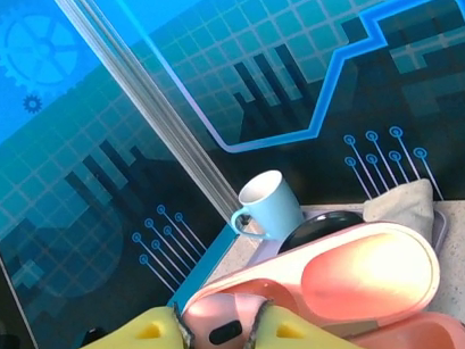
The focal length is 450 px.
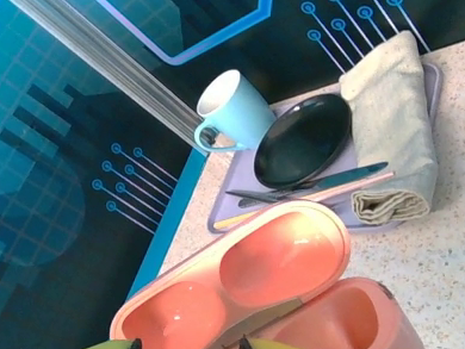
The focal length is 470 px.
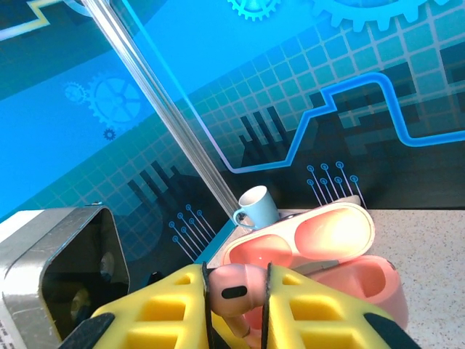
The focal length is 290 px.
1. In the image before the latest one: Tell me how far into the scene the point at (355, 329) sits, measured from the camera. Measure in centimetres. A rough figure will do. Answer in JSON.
{"result_cm": 10}
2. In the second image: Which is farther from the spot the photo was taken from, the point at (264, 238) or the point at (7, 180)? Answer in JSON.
{"result": "point at (7, 180)"}
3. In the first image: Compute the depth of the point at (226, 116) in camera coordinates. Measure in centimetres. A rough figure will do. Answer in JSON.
{"result_cm": 79}
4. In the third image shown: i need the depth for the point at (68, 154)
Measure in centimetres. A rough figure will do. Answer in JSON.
{"result_cm": 66}
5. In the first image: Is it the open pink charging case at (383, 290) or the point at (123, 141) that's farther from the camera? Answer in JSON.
{"result": "point at (123, 141)"}
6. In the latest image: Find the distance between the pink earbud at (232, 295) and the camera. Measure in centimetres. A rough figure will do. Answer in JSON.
{"result_cm": 8}
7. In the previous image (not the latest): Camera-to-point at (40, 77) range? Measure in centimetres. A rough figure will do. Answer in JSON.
{"result_cm": 72}
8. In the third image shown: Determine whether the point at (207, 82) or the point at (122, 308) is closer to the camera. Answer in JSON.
{"result": "point at (122, 308)"}
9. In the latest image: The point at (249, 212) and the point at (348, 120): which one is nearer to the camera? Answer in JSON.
{"result": "point at (348, 120)"}
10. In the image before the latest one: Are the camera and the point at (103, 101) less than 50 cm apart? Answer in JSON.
{"result": false}
